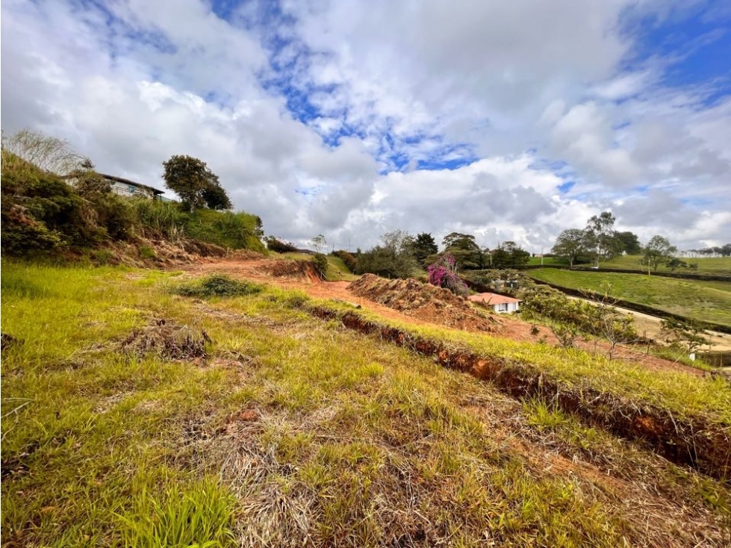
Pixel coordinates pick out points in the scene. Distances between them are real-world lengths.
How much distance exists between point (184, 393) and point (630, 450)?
419 centimetres

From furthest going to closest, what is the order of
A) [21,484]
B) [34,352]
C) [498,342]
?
[498,342] → [34,352] → [21,484]

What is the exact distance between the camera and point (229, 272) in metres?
12.1

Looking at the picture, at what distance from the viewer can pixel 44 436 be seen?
1.97 m

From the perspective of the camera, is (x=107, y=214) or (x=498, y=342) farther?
(x=107, y=214)

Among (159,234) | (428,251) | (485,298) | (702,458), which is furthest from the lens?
(428,251)

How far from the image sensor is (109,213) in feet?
39.1

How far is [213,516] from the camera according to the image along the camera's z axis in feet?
5.03

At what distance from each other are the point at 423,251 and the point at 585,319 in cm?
3364

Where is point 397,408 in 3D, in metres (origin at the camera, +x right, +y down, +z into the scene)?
(0.33, 1.37, 2.78)

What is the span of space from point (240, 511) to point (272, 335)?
3381 mm

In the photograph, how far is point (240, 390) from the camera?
2.87 metres

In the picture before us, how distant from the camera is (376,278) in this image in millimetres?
14078

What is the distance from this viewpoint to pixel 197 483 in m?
1.72

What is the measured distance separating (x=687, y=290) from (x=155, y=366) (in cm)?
2768

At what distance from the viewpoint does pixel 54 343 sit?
131 inches

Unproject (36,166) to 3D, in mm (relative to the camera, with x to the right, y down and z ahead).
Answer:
(-11069, -3610, 9219)

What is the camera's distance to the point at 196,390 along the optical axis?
2.81m

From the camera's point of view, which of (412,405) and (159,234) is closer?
(412,405)

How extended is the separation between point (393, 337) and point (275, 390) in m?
2.71

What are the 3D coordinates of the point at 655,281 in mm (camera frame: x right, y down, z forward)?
(20335, 549, 19156)

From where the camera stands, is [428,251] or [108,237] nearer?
[108,237]

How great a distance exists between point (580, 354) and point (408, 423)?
323 cm
